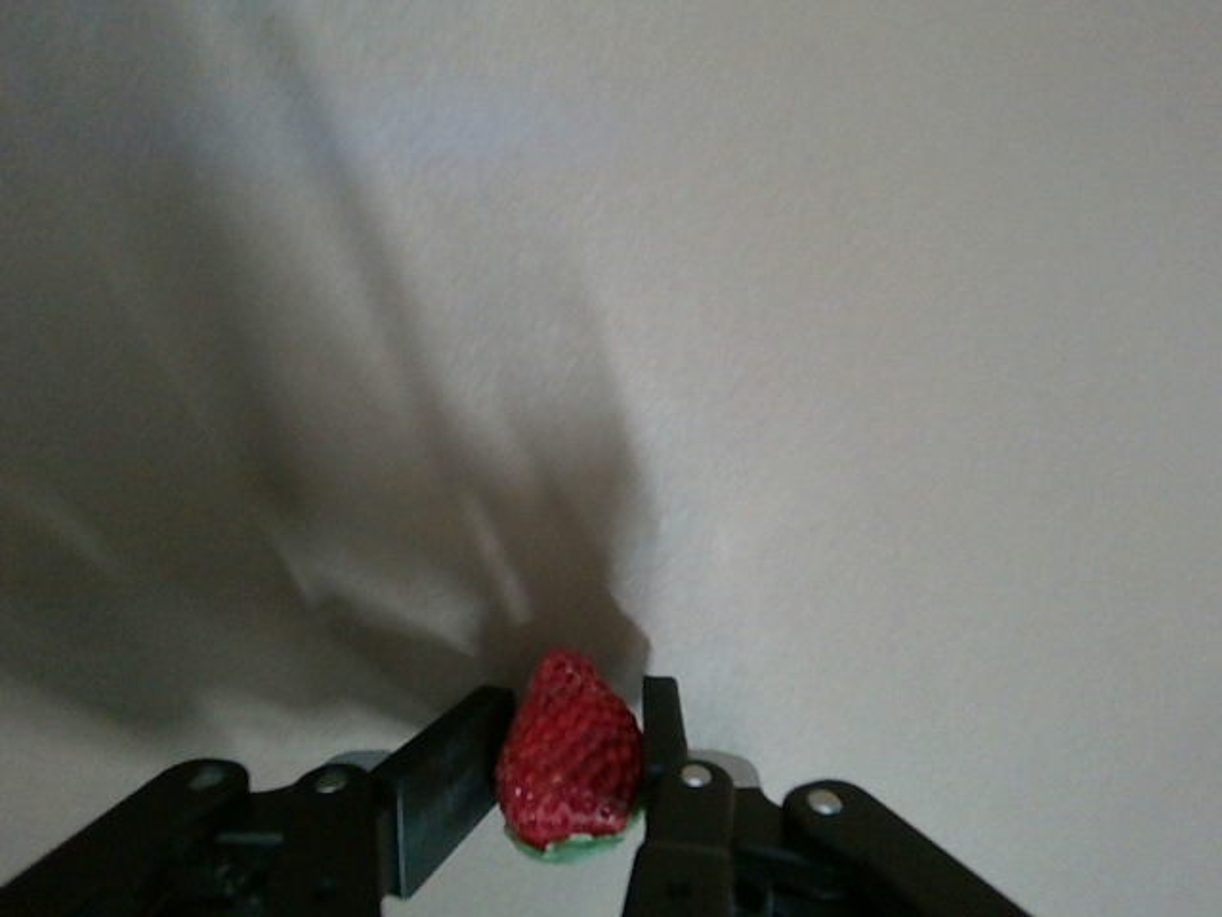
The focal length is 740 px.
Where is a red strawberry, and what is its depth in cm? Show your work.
Position in the image: (568, 753)
Opposite edges: (543, 849), (600, 677)
Apparent span = sqrt((600 - 543)^2 + (849 - 677)^2) = 181 px
Real span: about 3.1 cm
Depth = focal length * real span / apparent span = 740 * 3.1 / 181 = 12.7 cm
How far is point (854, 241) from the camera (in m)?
0.139
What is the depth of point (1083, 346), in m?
0.165
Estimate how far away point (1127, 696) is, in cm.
21.4
